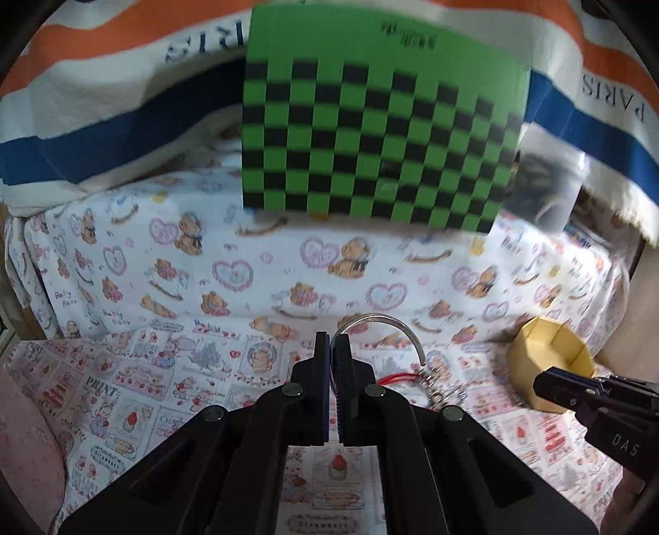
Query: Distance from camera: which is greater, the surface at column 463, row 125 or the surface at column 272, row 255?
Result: surface at column 272, row 255
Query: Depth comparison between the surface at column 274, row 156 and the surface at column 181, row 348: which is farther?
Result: surface at column 181, row 348
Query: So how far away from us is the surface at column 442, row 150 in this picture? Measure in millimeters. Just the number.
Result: 125
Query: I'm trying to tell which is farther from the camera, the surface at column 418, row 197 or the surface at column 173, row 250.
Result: surface at column 173, row 250
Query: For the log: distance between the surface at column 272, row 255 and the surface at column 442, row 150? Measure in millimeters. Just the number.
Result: 141
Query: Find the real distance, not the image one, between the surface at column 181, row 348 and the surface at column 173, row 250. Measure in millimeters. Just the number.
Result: 99
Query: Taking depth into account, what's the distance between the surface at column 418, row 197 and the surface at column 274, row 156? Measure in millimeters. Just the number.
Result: 89
